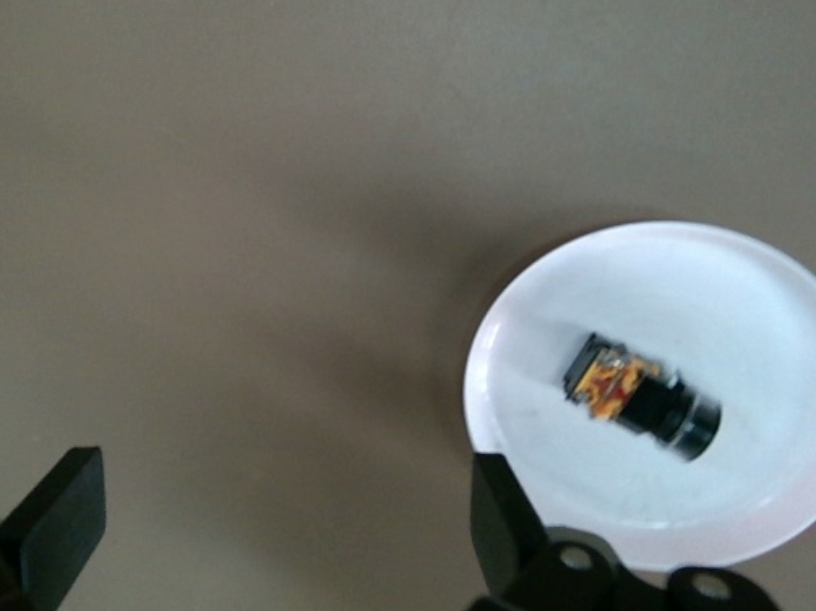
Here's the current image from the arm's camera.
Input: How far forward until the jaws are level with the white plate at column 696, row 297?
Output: Around 144 millimeters forward.
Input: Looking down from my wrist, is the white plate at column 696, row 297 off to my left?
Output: No
